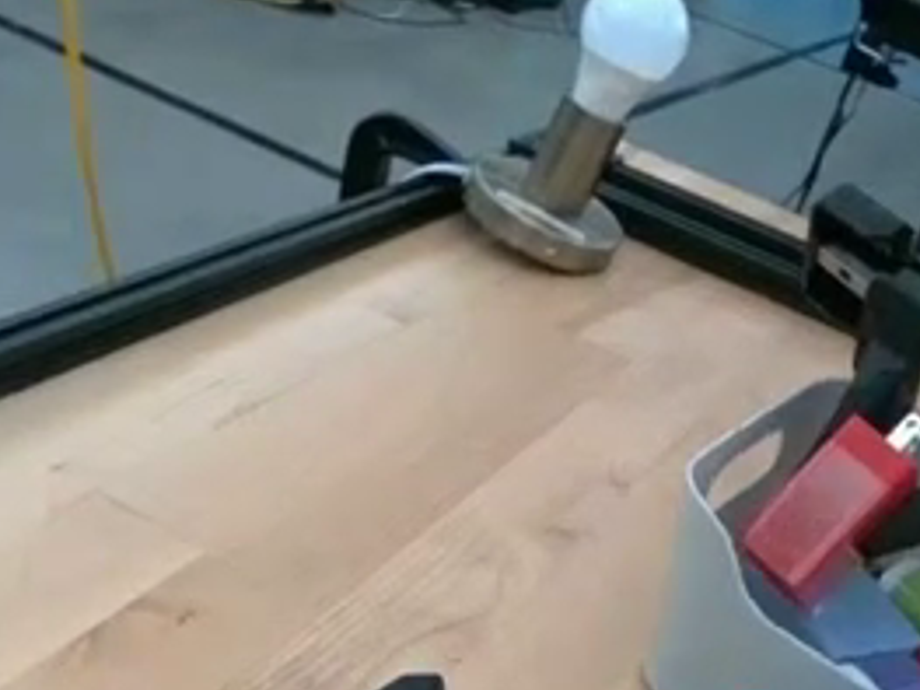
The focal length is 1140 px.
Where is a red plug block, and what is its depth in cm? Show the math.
Position in the image: (855, 481)
Endpoints: (805, 464), (874, 524)
Apparent span = √((874 - 805)² + (524 - 464)²) = 91 px
True span ≈ 2.9 cm
Depth = focal length · true span / apparent span = 1140 · 2.9 / 91 = 36.3 cm
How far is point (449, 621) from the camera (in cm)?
38.8
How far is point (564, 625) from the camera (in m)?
0.40
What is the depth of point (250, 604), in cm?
37.0
